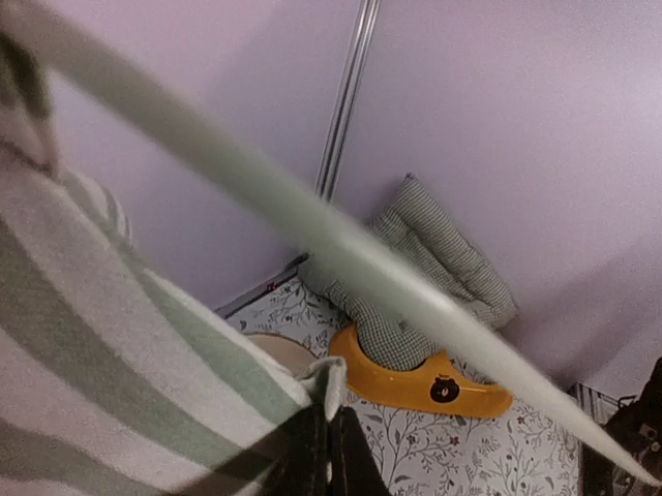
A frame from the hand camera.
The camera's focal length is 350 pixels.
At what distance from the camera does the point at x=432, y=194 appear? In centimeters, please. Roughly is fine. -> 70 cm.
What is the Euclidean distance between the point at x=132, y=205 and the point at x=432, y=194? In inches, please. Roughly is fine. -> 22 in.
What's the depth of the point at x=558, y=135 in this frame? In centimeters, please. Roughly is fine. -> 53 cm.
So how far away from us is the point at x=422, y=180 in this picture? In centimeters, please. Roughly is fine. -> 71 cm.
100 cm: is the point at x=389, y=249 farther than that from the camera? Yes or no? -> No.
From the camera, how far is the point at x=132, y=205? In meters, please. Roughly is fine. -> 0.40 m.
